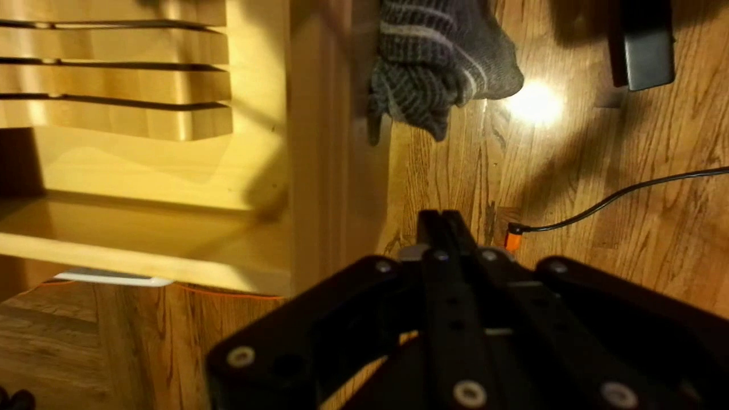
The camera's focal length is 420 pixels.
The slotted wooden block at (x=142, y=117) or the spot at pixel (x=146, y=165): which one is farther away from the camera?
Answer:
The spot at pixel (x=146, y=165).
Give the depth of the spot at pixel (x=102, y=222) relative to the camera. (Unit: millimeters)
Answer:
Roughly 295 mm.
How far are the spot at pixel (x=146, y=165) and the slotted wooden block at (x=142, y=117) from each other in millimeters?
Answer:
Roughly 67 mm.
